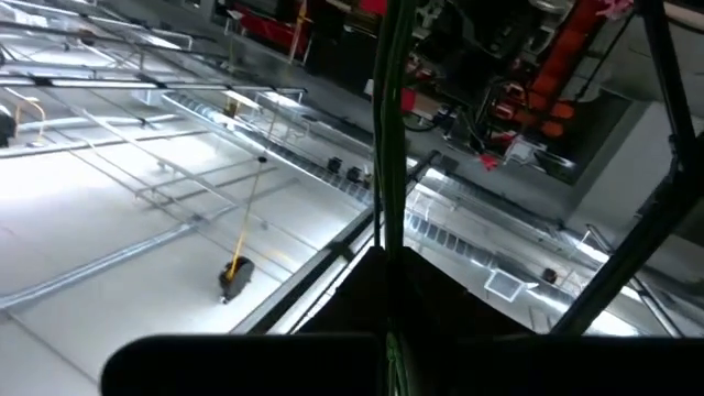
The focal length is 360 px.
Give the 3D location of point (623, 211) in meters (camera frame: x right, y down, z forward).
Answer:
(3.628, 0.162, 4.759)

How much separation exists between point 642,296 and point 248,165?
4.676 metres

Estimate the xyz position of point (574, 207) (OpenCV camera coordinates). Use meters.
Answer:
(3.133, 0.109, 5.019)

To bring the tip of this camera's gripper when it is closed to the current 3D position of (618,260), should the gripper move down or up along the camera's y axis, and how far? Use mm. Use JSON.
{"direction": "down", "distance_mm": 87}

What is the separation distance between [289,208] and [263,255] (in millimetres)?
816

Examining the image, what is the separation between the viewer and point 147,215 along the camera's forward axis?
3049mm

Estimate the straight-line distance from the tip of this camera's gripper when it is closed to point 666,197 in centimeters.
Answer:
67.8

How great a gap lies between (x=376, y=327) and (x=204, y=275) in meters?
2.994

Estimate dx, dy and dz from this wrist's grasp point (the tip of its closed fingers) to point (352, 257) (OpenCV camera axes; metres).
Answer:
(-0.014, 0.374, 2.305)

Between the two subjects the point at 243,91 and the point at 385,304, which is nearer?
the point at 385,304

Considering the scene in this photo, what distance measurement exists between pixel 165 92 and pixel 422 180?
3.503 metres

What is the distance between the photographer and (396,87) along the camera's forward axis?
0.099 meters

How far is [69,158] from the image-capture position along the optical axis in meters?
3.226

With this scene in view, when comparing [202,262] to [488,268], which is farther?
[488,268]

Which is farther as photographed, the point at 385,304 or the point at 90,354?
the point at 90,354

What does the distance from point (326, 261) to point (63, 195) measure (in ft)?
7.635

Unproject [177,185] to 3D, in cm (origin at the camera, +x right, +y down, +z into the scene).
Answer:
(-172.0, -14.0, 349.5)

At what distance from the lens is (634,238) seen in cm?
60.4

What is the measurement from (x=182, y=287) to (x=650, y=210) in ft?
8.979

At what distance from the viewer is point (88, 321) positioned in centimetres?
217.2

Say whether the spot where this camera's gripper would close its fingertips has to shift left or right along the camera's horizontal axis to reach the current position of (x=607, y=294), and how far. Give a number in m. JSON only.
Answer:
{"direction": "right", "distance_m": 0.445}

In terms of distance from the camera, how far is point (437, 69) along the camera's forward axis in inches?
19.39

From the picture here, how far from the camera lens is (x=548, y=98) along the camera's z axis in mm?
2261

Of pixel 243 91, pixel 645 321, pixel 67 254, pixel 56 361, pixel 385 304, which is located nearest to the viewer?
pixel 385 304

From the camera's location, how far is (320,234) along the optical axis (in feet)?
12.075

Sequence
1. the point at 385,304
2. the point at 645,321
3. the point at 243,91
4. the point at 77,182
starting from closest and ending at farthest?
the point at 385,304
the point at 77,182
the point at 645,321
the point at 243,91

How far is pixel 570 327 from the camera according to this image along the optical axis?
0.672 meters
